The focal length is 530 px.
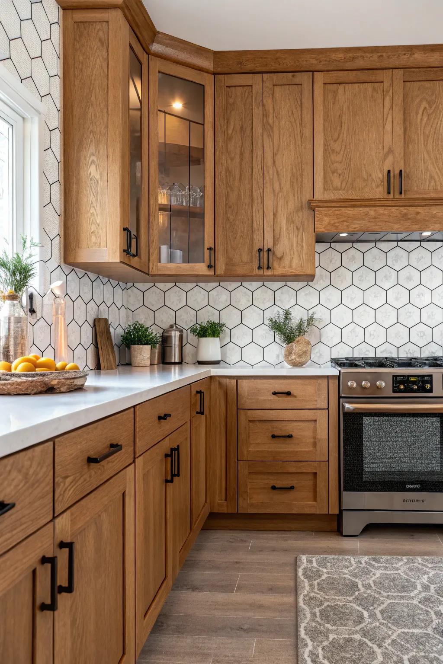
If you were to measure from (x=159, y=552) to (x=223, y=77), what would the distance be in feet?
8.28

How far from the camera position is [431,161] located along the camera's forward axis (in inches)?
116

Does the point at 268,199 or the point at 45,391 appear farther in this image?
the point at 268,199

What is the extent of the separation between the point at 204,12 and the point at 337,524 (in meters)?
2.69

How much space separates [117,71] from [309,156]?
1.16 m

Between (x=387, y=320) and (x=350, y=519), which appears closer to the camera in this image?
(x=350, y=519)

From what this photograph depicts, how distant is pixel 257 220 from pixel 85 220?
105 cm

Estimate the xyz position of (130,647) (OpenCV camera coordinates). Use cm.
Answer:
(-24, 83, 140)

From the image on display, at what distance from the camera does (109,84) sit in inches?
92.0

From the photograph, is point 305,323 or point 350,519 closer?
point 350,519

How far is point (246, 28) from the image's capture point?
8.95 ft

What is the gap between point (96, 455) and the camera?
1.18 m

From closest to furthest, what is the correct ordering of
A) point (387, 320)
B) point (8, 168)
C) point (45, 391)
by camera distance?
point (45, 391), point (8, 168), point (387, 320)

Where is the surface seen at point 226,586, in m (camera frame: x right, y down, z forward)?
(0.02, 1.03, 2.15)

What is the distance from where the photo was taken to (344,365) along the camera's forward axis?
2.82 m

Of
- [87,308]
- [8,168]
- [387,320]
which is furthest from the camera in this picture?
[387,320]

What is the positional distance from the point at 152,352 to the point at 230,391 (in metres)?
0.60

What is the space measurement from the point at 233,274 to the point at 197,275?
0.67 feet

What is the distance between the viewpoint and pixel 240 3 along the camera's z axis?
2.50m

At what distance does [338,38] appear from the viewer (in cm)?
284

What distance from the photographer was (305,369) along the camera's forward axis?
2.82 meters

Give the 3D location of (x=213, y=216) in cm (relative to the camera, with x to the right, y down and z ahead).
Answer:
(-5, -65, 300)

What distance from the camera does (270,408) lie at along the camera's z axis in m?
2.83
